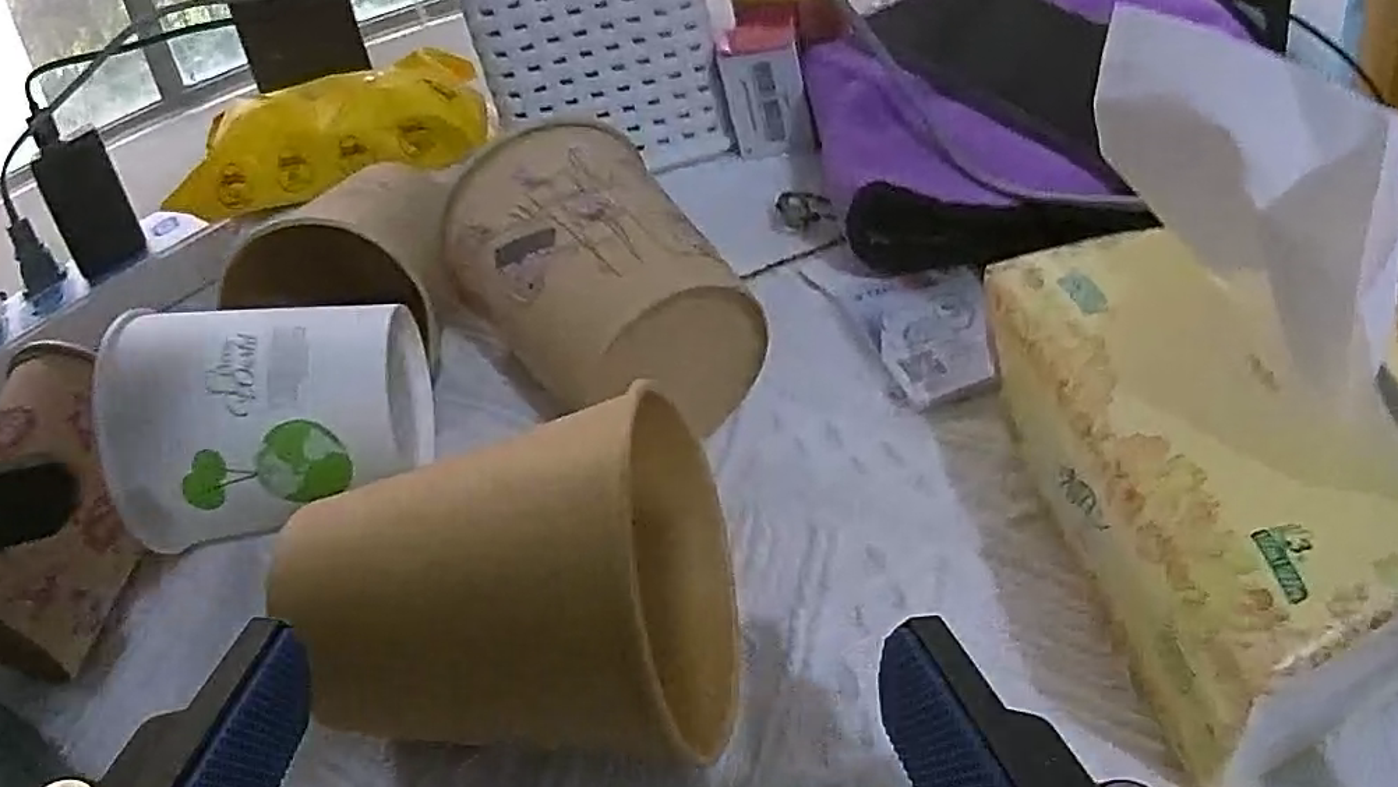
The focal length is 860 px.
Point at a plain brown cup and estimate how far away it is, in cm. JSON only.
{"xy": [523, 579], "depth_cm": 13.0}
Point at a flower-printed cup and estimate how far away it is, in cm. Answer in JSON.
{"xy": [48, 579], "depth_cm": 19.0}
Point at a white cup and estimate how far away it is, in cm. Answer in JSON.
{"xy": [258, 429], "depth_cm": 19.8}
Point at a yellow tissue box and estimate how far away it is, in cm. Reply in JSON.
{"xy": [1234, 484], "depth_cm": 11.3}
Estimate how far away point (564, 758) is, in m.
0.162
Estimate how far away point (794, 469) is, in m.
0.208
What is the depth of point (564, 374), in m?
0.211
